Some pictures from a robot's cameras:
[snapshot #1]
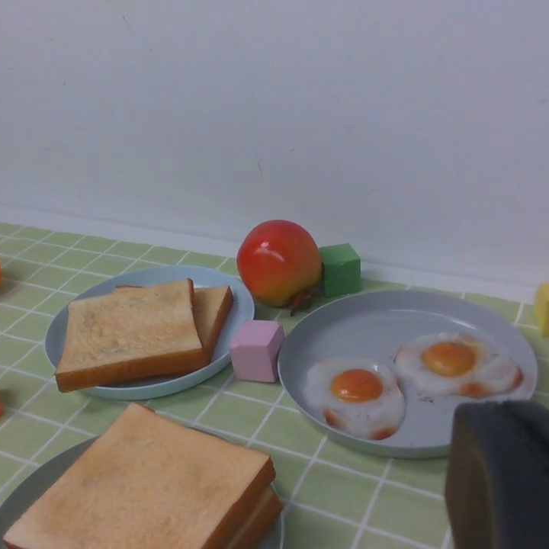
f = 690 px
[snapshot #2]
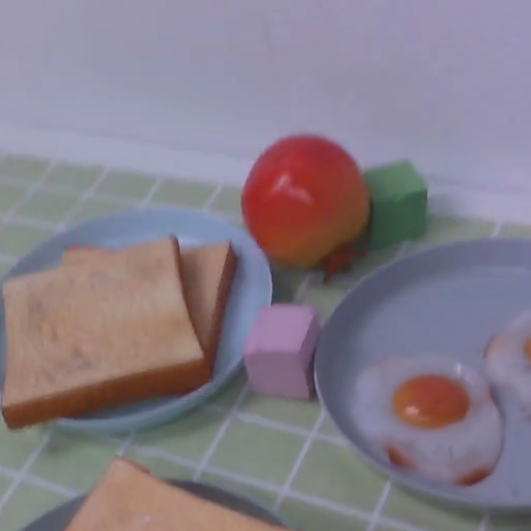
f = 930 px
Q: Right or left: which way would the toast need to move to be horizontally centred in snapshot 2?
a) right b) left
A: a)
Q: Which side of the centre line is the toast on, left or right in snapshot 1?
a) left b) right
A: a)
